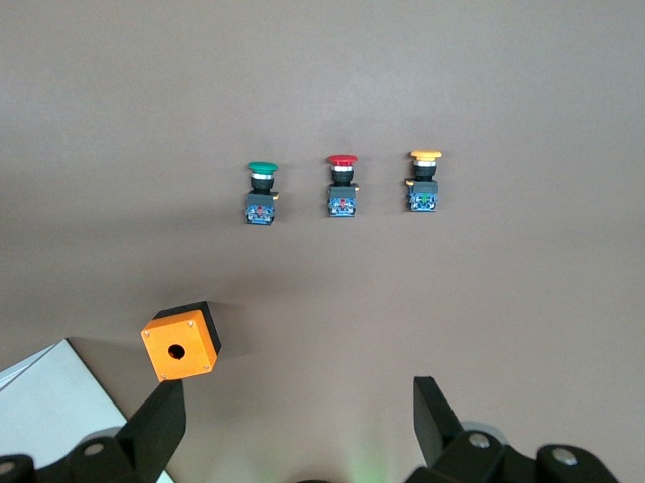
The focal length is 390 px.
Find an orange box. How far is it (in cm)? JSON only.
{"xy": [179, 337], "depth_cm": 49.8}
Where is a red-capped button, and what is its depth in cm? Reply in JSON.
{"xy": [339, 160], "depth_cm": 48.0}
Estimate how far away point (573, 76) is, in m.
0.494
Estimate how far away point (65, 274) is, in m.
0.532
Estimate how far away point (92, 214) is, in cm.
51.3
